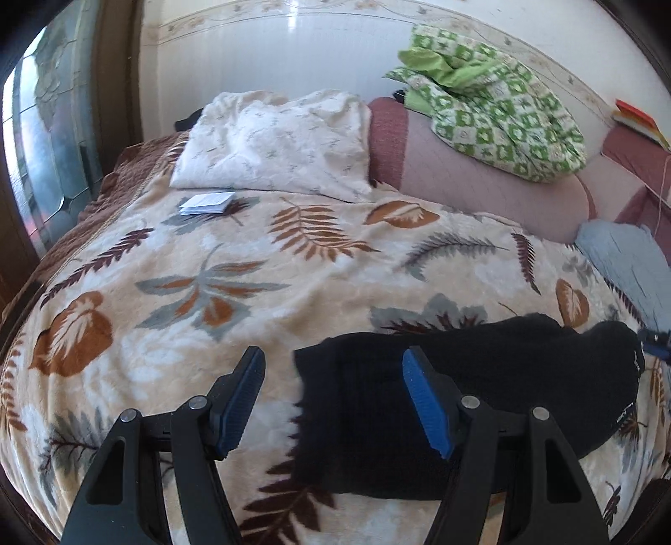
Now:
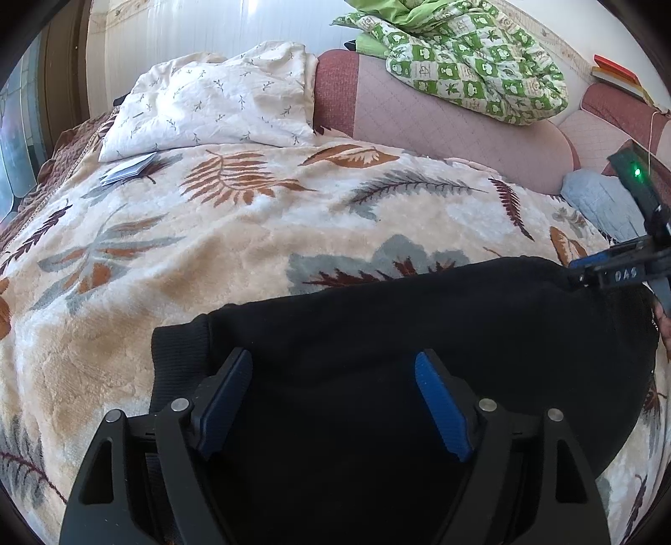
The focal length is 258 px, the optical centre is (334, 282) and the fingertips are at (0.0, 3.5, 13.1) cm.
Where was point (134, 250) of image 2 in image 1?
[246, 290]
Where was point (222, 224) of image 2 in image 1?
[321, 279]
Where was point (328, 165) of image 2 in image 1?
[386, 226]
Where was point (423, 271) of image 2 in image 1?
[455, 323]
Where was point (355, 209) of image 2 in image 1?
[410, 270]
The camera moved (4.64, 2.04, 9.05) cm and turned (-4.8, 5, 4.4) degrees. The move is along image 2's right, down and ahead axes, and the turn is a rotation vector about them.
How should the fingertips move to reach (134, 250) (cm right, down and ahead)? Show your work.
Same point in image 1: (246, 290)
Lens distortion: too large to triangulate
Estimated depth ≈ 15.9 cm
Right of the camera ≈ -16.0 cm
Down from the camera ≈ -2.5 cm
Offset = (right, down, depth) − fingertips = (-16.0, -2.5, 15.9) − (0.0, 3.5, 13.1) = (-16.0, -6.0, 2.8) cm
If I closed now, would that point be between the fingertips? no
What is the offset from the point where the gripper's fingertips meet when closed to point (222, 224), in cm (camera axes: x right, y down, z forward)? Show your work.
Same point in image 1: (321, 279)
Lens distortion: too large to triangulate
Estimated depth ≈ 18.2 cm
Right of the camera ≈ -8.6 cm
Down from the camera ≈ -4.4 cm
Offset = (right, down, depth) − fingertips = (-8.6, -4.4, 18.2) − (0.0, 3.5, 13.1) = (-8.6, -7.9, 5.1) cm
If I closed now, would that point be between the fingertips? no
